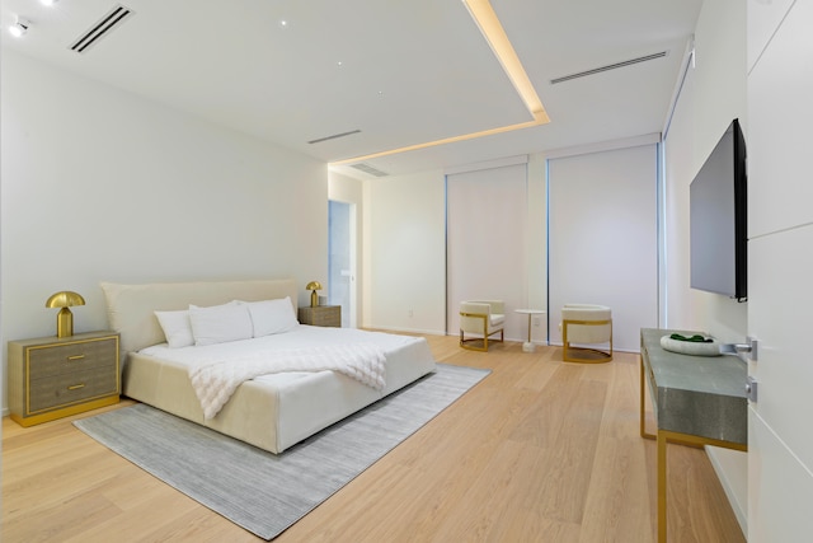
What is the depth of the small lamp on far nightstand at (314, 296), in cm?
513.3
